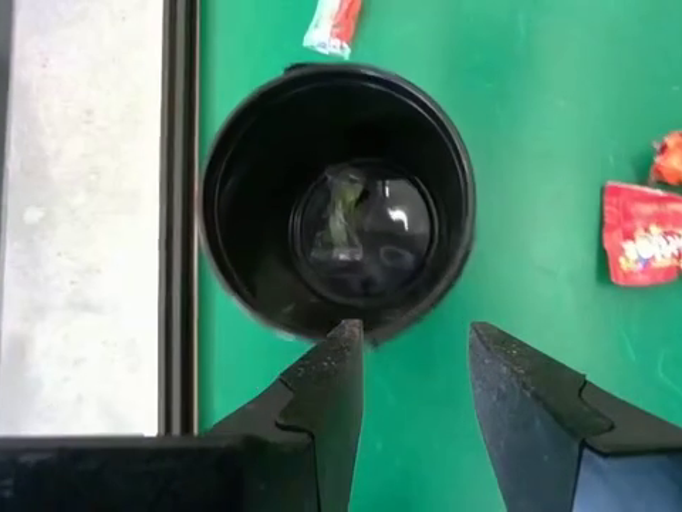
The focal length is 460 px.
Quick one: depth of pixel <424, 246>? 32.4 centimetres.
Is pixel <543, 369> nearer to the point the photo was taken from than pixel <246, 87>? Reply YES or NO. YES.
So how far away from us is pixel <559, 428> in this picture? 6.2 centimetres.
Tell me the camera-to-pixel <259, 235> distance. 31.1 centimetres.
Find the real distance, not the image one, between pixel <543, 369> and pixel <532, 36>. 33.3 centimetres.
